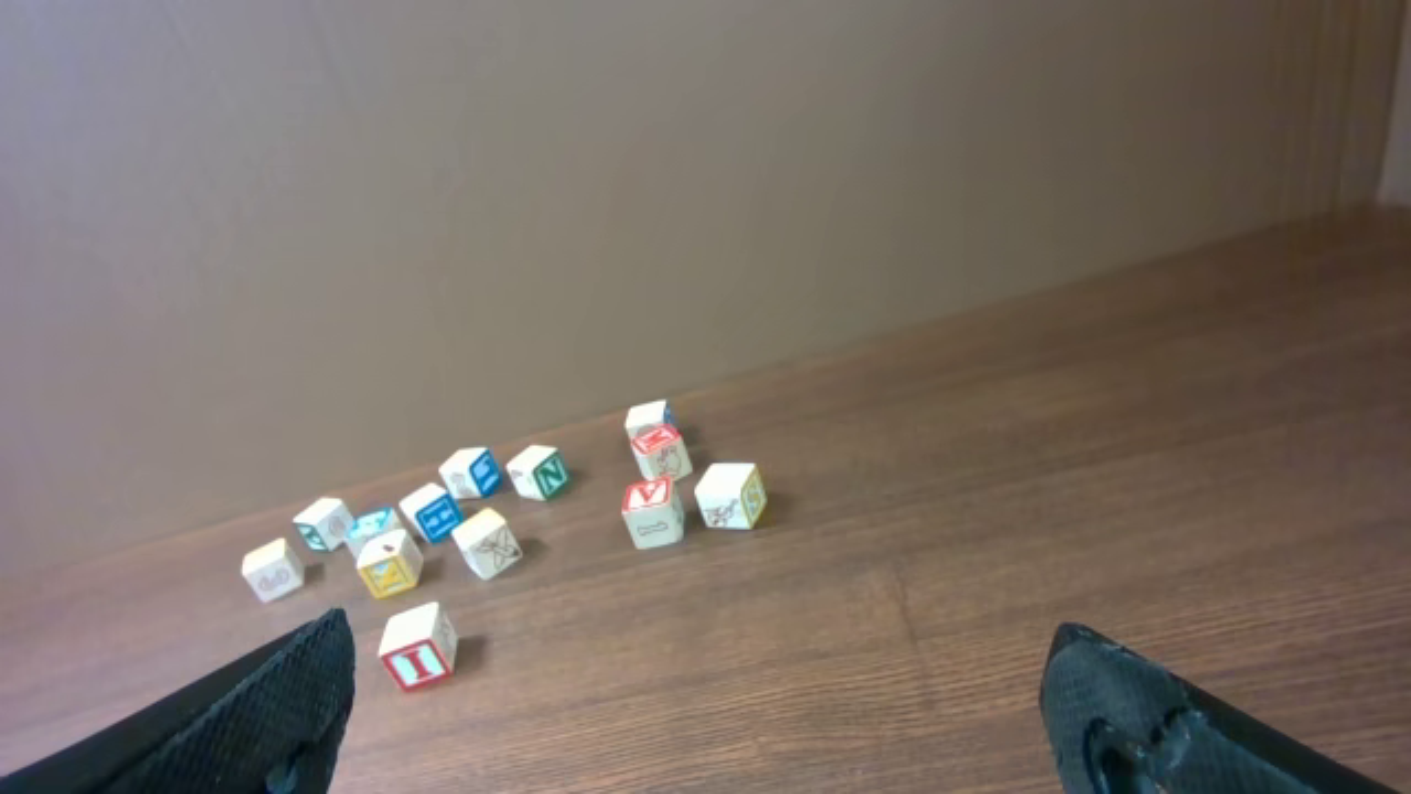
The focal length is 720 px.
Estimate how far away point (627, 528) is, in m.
0.474
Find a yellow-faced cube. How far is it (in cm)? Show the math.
Pixel: (389, 561)
Opposite edges: (380, 537), (400, 591)
Apparent size = sqrt((400 - 380)^2 + (591 - 537)^2) = 58 px
True size ≈ 3.9 cm
Depth = focal length * true size / apparent size = 720 * 3.9 / 58 = 48.4 cm
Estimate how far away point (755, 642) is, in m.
0.351
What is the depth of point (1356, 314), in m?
0.448
